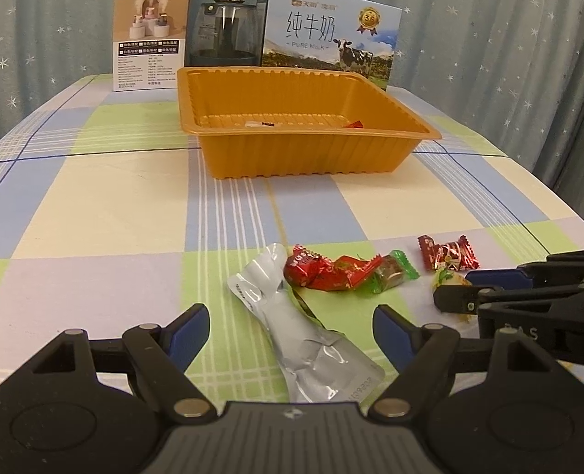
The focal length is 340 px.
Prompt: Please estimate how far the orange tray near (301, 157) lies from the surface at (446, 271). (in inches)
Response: About 6.8 in.

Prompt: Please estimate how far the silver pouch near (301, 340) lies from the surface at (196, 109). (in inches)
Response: About 13.9 in.

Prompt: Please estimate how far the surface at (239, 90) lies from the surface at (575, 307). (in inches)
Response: About 17.4 in.

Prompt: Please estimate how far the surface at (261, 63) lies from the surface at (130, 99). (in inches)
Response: About 9.7 in.

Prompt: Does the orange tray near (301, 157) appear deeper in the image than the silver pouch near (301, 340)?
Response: Yes.

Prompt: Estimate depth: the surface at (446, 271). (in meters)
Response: About 0.242 m.

